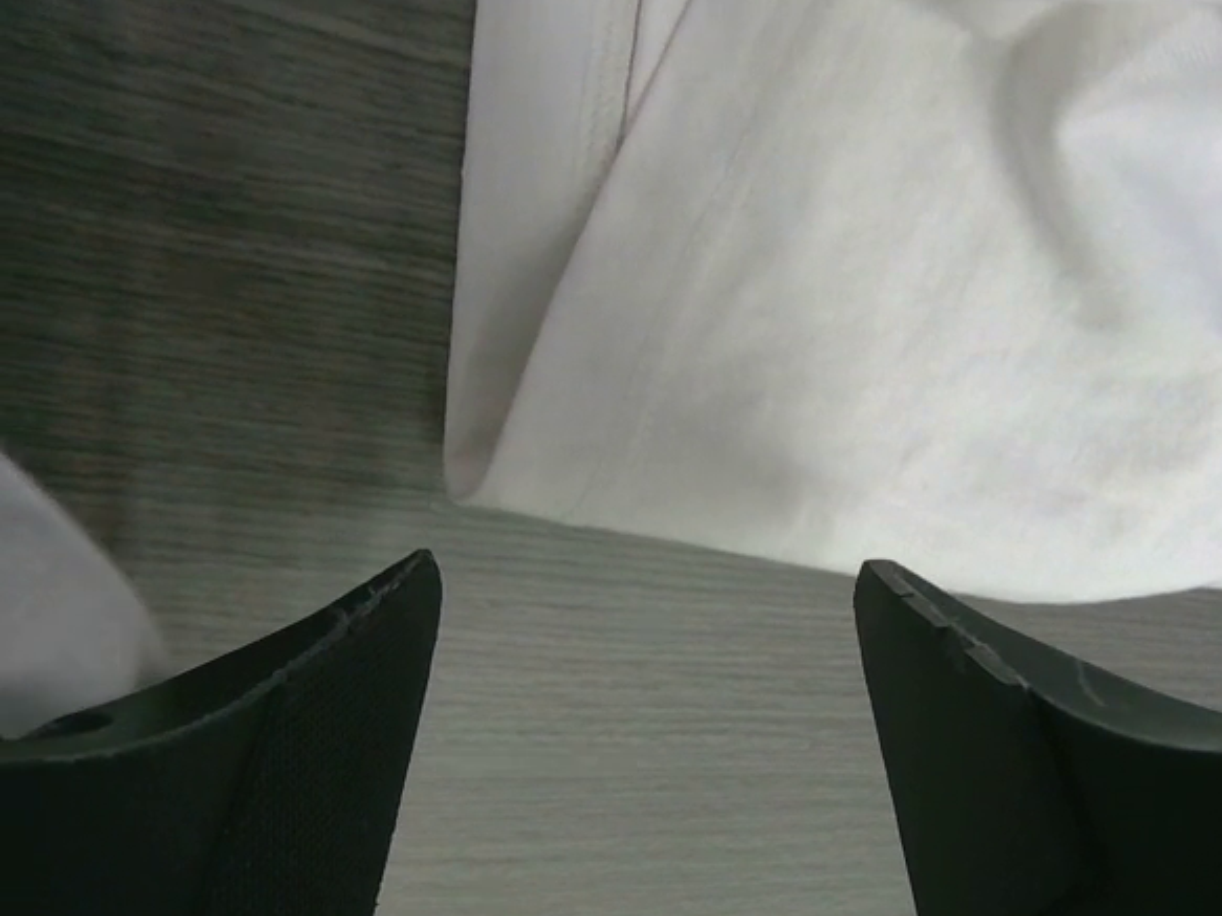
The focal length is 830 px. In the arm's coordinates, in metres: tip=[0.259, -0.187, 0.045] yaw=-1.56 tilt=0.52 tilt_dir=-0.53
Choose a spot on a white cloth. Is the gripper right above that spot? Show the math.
White cloth: at (937, 273)
Spot straight below the gripper: (611, 498)
Offset right in the picture ≈ 0.071 m
Offset up in the picture ≈ 0.045 m
Picture right, in the arm's axes = (cos(yaw), sin(yaw)) = (cos(-1.56), sin(-1.56)) = (0.011, -1.000)
Picture up, in the arm's axes = (-sin(yaw), cos(yaw)) = (1.000, 0.011)
Move = offset right * picture right + offset up * picture up = 0.071 * (0.011, -1.000) + 0.045 * (1.000, 0.011) = (0.046, -0.071) m
Goal = tip + move = (0.259, -0.187) + (0.046, -0.071) = (0.305, -0.258) m
Distance to move = sqrt(0.046^2 + (-0.071)^2) = 0.085 m
Lined up (within 0.02 m)? 0.085 >= 0.02, so no
